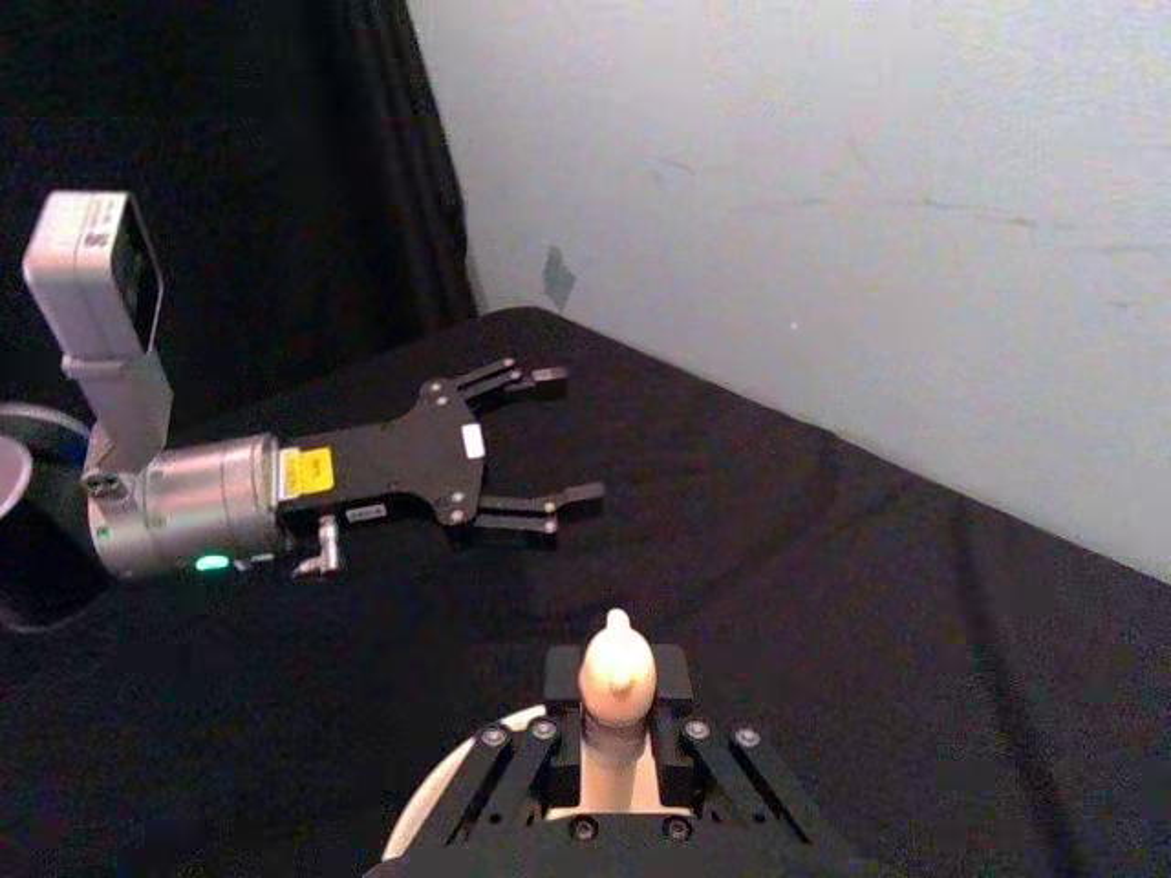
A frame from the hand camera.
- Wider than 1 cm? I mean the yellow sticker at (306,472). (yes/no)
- Yes.
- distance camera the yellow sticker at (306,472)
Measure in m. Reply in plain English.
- In this image, the depth of the yellow sticker at (306,472) is roughly 0.33 m.
